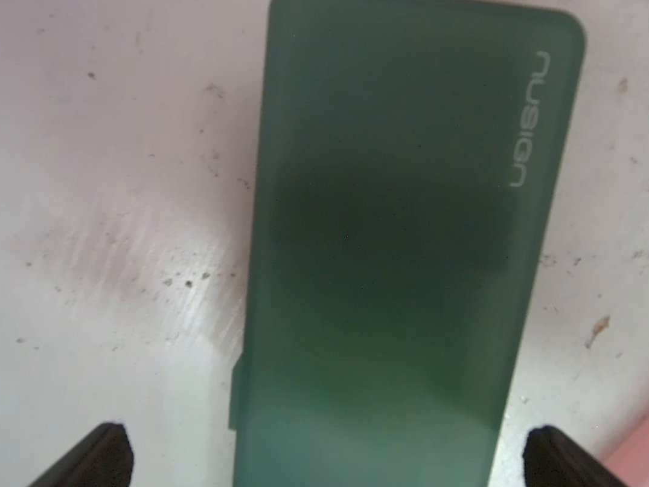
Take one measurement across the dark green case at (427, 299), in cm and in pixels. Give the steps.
True size: about 6.8 cm
Edge pixels: (249, 281), (526, 309)
Size in the image = sqrt((526 - 249)^2 + (309 - 281)^2) = 278 px
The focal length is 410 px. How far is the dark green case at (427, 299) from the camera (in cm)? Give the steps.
Depth = focal length * true size / size in the image = 410 * 6.8 / 278 = 10.0 cm
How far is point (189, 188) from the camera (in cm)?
11.9
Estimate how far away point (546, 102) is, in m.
0.090
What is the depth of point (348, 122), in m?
0.092
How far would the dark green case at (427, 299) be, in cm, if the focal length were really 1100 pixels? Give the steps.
Depth = focal length * true size / size in the image = 1100 * 6.8 / 278 = 26.9 cm
